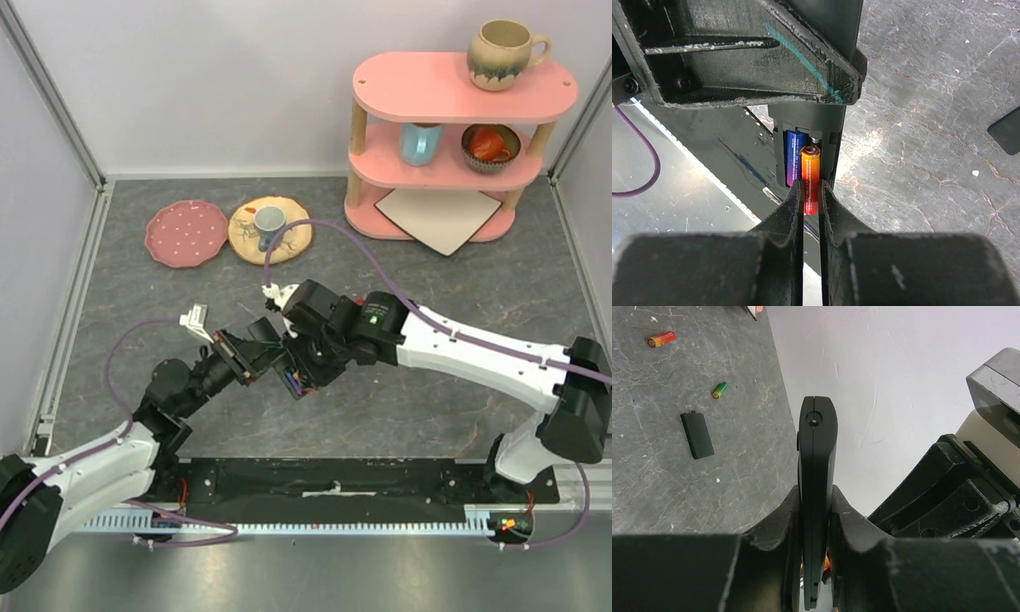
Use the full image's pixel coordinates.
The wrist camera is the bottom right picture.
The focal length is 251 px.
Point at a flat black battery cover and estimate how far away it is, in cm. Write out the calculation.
Location: (696, 434)
Opposite edges: (690, 412), (703, 457)
Size in pixels = sqrt((703 - 690)^2 + (457 - 412)^2) = 47 px
Physical size: about 5.7 cm
Depth = focal length * physical size / size in pixels = 251 * 5.7 / 47 = 30.4 cm
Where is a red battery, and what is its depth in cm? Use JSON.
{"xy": [661, 338], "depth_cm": 27.5}
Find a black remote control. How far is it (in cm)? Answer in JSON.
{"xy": [816, 452], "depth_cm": 8.1}
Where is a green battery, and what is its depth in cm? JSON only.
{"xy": [720, 389], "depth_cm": 37.6}
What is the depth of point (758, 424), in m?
0.510
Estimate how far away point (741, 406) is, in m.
0.454
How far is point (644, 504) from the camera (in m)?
0.223
